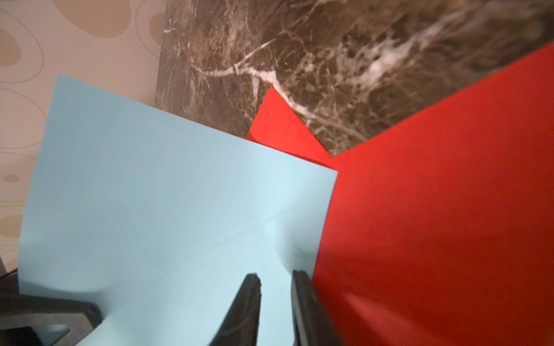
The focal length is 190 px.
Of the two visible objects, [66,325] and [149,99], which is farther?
[149,99]

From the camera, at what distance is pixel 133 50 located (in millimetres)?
388

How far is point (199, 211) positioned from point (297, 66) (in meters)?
0.10

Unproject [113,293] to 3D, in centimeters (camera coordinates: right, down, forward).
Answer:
(-9.1, 6.4, 10.9)

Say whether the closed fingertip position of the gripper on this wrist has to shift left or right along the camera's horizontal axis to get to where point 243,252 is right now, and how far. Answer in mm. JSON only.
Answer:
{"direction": "left", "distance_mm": 19}

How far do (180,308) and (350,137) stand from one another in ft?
0.43

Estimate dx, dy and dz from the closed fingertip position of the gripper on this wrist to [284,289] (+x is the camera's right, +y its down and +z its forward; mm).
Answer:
(4, 4, 1)

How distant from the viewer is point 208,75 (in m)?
0.19

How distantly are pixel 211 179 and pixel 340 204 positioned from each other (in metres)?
0.07

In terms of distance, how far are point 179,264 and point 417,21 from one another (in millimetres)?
153

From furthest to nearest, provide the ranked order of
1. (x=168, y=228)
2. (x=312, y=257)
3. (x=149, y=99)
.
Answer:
(x=149, y=99)
(x=168, y=228)
(x=312, y=257)

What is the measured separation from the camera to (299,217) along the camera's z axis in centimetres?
9.3

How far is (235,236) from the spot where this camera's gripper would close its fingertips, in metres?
0.04

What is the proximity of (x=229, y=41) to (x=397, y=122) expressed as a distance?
0.15m

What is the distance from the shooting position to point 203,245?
0.12 metres

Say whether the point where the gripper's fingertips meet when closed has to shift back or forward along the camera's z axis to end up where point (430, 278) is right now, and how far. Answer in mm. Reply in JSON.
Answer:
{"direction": "back", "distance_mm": 36}

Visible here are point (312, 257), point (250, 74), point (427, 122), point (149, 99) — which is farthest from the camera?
point (149, 99)

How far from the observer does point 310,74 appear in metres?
0.10

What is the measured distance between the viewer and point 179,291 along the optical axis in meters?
0.12

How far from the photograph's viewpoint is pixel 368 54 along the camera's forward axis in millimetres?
76

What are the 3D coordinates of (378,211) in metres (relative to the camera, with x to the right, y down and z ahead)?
(0.038, 0.014, 0.071)

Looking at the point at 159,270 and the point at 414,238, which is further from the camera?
the point at 159,270

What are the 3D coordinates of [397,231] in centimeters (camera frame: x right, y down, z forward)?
(4.2, 1.9, 6.6)

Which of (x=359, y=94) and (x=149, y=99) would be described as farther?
(x=149, y=99)

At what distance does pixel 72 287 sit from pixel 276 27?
175 mm

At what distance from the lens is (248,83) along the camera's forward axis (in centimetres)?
13.8

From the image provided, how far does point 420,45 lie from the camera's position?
0.209 feet
